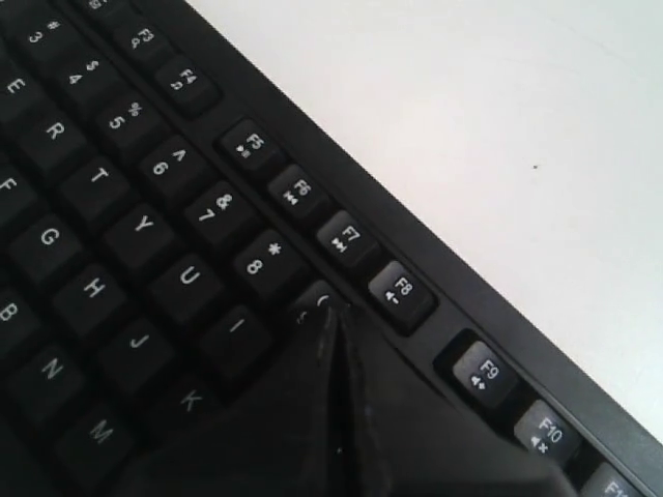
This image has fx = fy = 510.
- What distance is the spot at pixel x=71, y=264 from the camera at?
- about 13.0 cm
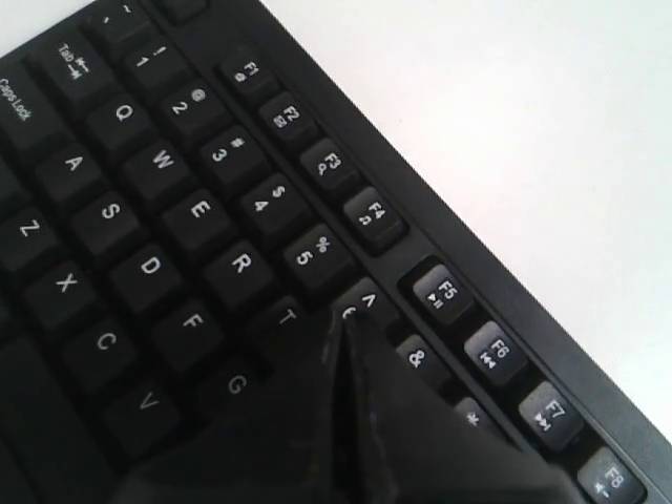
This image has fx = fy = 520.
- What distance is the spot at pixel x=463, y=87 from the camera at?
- about 18.2 cm
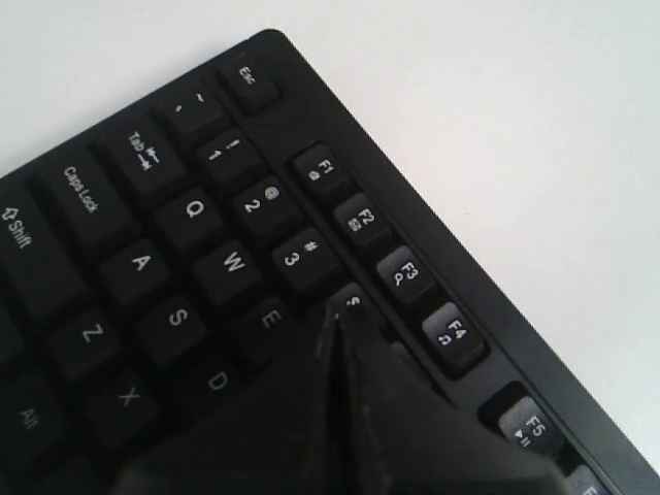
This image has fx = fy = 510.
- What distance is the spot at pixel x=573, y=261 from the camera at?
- about 16.4 cm
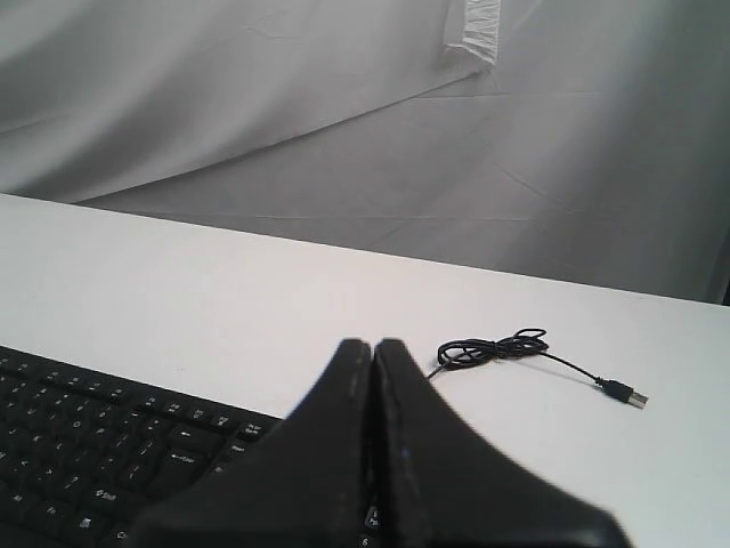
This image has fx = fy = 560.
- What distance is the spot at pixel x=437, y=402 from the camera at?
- about 8.9 cm
